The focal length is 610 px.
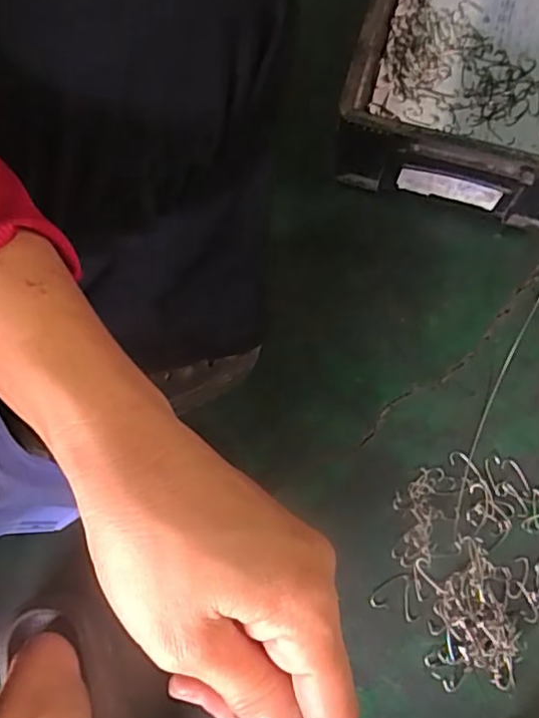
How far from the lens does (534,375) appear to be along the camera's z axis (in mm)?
634

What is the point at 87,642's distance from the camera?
520 mm

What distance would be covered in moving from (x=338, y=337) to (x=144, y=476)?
1.561 ft

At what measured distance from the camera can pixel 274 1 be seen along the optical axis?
0.259m

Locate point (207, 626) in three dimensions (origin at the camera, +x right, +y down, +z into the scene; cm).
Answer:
(-1.7, 7.5, 16.6)

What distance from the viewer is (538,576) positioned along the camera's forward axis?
0.580m

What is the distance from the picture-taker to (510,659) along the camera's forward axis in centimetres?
55.3

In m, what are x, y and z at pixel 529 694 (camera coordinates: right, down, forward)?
(0.242, 0.315, 0.550)

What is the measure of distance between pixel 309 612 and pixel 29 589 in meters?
0.489

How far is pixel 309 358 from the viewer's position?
0.625 metres

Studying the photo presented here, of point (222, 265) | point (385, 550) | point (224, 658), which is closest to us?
point (224, 658)

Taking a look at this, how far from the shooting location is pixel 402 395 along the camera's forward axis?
62.2cm

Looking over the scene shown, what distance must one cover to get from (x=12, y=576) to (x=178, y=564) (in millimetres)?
486

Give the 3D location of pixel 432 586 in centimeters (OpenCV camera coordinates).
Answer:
(15.6, 22.1, 57.4)

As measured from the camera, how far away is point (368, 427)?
2.011ft

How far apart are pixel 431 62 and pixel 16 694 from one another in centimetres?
74.6

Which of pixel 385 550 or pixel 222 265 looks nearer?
pixel 222 265

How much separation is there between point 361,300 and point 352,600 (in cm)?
30.1

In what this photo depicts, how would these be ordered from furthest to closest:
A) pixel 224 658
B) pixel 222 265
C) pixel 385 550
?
1. pixel 385 550
2. pixel 222 265
3. pixel 224 658

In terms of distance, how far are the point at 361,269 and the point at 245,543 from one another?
51.0 centimetres

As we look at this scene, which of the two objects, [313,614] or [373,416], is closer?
[313,614]

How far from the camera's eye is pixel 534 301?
64.7 cm
